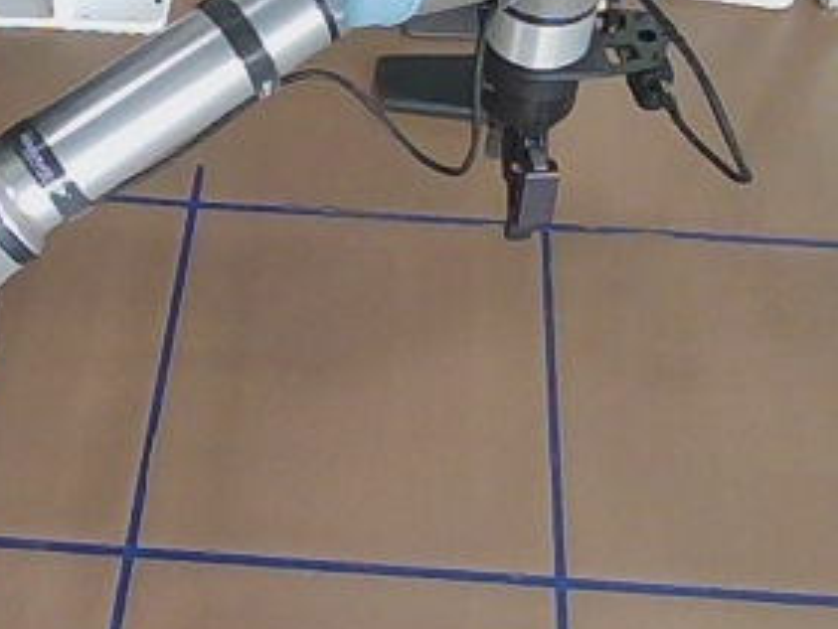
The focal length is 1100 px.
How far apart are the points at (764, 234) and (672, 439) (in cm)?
29.0
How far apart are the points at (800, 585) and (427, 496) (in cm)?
34.8
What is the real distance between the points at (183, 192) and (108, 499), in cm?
37.3
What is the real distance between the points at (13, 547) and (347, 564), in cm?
31.2
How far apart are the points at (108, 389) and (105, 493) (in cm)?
11.3
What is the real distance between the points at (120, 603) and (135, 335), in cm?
27.9
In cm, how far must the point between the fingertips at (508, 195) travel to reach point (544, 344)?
27.4
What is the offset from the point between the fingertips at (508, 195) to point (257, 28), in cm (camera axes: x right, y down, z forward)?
-20.0, -11.0, -15.6
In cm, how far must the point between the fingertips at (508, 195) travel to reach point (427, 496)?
31.4
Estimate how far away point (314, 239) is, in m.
1.224
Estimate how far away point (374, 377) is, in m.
1.126
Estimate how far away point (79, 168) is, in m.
0.765
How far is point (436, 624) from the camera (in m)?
0.985
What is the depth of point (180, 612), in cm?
99.1
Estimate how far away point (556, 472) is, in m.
1.067
